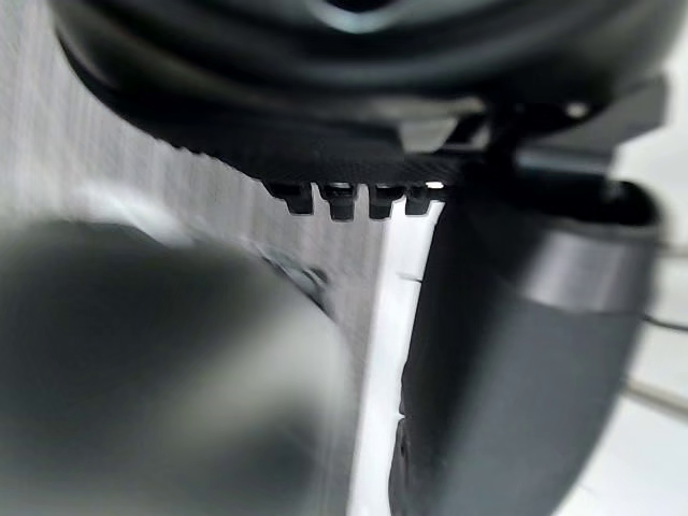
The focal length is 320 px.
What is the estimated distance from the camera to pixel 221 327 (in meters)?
0.09

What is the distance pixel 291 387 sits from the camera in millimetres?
88

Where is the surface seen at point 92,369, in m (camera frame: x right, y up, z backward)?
(-0.084, -0.030, -0.099)

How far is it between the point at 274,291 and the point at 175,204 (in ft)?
1.81

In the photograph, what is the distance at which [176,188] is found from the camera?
0.55 meters

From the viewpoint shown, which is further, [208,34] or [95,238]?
[95,238]

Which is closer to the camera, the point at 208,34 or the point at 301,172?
the point at 208,34

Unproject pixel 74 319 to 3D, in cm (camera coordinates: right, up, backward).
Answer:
(-9.4, -1.5, -10.4)

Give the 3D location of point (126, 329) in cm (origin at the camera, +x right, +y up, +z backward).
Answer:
(-5.9, -1.4, -8.0)

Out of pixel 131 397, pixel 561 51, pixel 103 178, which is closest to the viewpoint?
pixel 561 51

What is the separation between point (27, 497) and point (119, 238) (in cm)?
6.9

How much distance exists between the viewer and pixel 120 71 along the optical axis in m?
0.04

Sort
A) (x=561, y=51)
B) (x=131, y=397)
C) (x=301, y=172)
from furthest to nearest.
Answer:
(x=131, y=397)
(x=301, y=172)
(x=561, y=51)

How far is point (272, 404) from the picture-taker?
0.273 feet

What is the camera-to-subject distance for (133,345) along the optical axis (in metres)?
0.10

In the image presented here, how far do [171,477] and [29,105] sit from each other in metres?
0.70

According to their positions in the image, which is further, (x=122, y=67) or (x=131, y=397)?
(x=131, y=397)

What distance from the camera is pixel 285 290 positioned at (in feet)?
0.34

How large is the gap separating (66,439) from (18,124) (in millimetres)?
678

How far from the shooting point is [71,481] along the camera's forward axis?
8.3 centimetres

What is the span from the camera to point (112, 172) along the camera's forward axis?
0.53m

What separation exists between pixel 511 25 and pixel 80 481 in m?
0.13

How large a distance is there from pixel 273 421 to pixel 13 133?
2.360ft
